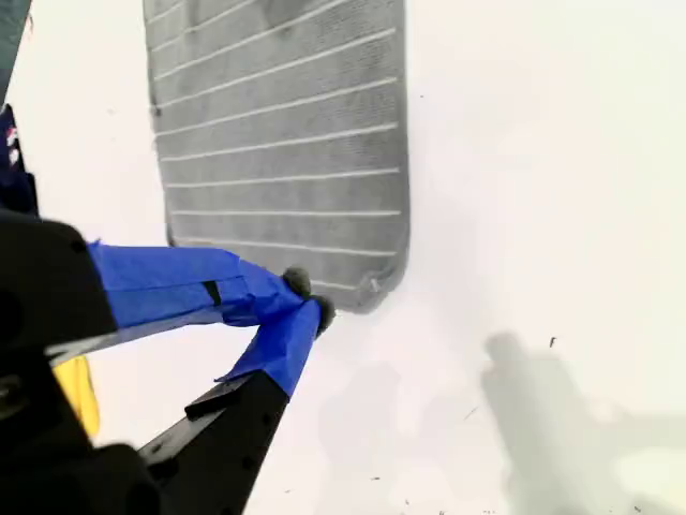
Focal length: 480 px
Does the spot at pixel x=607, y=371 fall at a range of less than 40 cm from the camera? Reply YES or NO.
YES

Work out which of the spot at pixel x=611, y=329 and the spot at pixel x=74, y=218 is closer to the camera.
spot at pixel x=611, y=329

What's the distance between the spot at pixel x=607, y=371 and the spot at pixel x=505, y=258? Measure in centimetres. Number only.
6.4

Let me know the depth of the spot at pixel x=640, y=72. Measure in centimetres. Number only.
18.8

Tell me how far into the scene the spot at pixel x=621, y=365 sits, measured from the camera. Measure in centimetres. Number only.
20.1

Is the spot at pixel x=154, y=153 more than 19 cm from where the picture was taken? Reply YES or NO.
YES

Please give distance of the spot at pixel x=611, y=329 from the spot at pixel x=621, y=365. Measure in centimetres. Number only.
1.5

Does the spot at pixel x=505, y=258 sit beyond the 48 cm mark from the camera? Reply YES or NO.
NO

